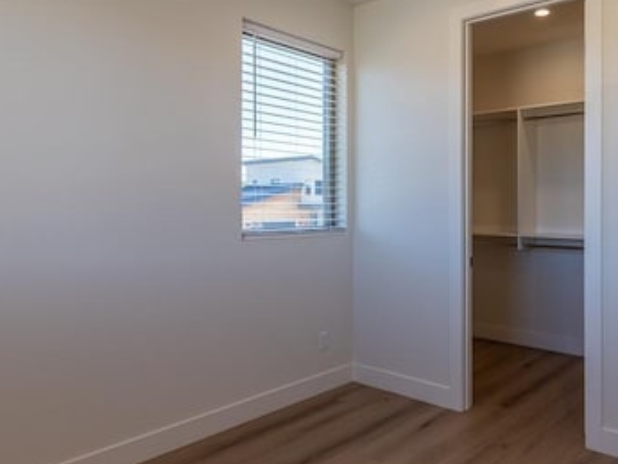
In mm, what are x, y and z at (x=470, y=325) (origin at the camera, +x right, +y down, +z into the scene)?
(1042, 597, 3303)

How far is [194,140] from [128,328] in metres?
1.03

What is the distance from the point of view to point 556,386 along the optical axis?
359 cm

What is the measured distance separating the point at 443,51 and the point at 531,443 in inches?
93.8

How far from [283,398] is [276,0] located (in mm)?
2528

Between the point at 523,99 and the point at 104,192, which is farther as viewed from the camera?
the point at 523,99

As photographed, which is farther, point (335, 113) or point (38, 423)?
point (335, 113)

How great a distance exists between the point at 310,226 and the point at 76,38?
1.75 meters

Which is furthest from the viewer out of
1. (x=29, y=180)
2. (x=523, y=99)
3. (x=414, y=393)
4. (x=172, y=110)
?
(x=523, y=99)

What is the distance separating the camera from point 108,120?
8.98 ft

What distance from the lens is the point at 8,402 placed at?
2523mm

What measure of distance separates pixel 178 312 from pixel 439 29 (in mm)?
2308

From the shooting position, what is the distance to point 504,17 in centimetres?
297

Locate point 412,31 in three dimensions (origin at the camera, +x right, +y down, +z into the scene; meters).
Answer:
(0.70, -1.35, 3.40)

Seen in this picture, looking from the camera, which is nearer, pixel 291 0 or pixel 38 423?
pixel 38 423

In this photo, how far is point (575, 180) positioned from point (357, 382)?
2507mm

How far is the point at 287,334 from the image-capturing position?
139 inches

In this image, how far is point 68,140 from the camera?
8.59ft

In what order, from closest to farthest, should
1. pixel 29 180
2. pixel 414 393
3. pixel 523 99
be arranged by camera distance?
1. pixel 29 180
2. pixel 414 393
3. pixel 523 99

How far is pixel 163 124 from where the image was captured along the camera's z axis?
9.63 feet

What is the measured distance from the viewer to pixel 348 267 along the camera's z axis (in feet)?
12.7

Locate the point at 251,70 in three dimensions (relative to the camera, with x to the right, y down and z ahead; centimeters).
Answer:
(-34, -100, 332)

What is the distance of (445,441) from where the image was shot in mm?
2881
